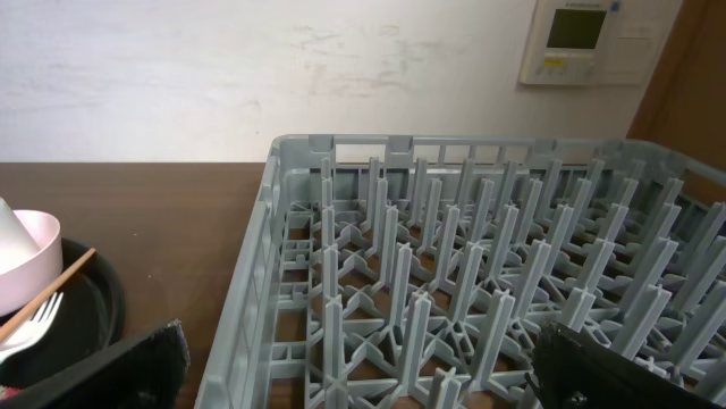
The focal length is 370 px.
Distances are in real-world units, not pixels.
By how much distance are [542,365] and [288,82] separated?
1.768ft

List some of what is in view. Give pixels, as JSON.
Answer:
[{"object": "rack", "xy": [454, 285]}]

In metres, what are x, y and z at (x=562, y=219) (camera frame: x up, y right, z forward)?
(-0.016, 0.191, 0.345)

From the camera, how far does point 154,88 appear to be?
54.0 cm

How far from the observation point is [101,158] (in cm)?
58.3

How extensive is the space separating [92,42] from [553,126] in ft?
2.391

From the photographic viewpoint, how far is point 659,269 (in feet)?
1.018

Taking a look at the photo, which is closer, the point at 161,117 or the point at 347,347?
the point at 347,347

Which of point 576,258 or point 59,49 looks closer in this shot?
point 576,258

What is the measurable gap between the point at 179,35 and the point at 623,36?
669 millimetres

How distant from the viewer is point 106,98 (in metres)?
0.539

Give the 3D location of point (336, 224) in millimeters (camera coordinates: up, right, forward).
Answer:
(-25, -28, 435)

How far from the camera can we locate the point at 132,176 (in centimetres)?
55.1

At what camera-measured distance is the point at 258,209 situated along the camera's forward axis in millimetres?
281

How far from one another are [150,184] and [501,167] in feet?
1.603

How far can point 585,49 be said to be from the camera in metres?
0.575

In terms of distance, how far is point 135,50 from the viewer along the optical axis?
0.514 m

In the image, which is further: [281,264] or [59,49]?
[59,49]
